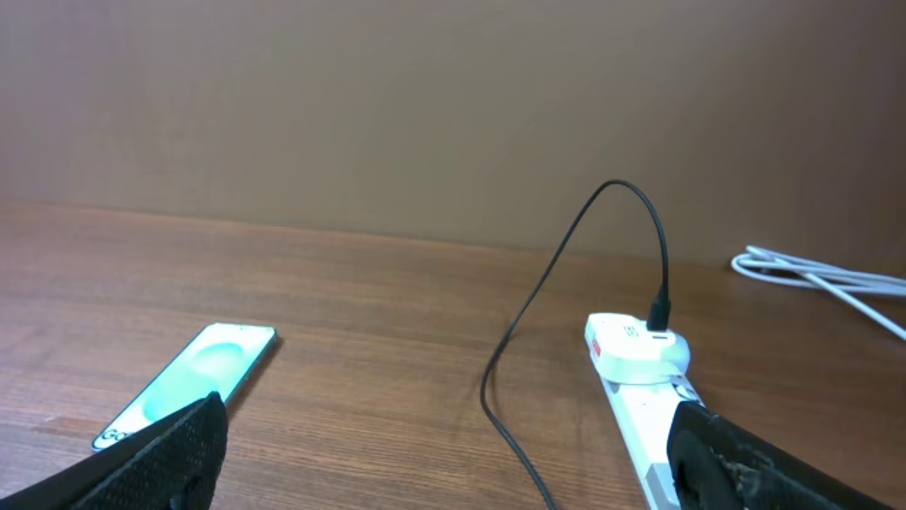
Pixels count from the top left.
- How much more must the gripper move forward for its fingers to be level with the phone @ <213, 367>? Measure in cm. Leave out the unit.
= 22.8
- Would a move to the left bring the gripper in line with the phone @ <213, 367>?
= Yep
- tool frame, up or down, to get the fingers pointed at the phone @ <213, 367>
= down
